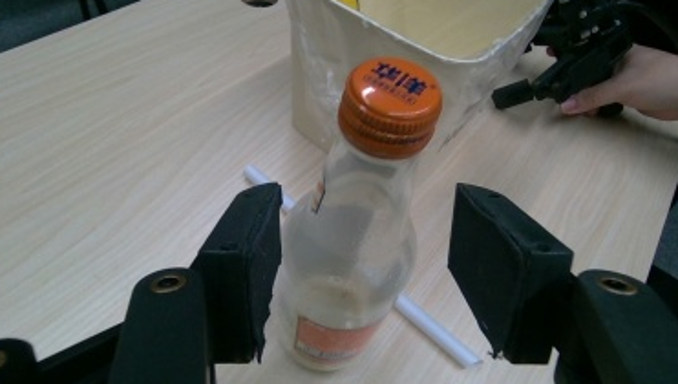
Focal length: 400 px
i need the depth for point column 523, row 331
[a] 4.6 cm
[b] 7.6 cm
b
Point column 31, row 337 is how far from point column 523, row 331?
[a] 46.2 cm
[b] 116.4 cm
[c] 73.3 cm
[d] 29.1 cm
d
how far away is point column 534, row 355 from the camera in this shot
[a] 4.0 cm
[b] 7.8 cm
b
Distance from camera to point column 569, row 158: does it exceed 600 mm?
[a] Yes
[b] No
b
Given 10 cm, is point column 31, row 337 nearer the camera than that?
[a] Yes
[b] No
b
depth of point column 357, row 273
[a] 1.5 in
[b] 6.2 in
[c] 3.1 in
b
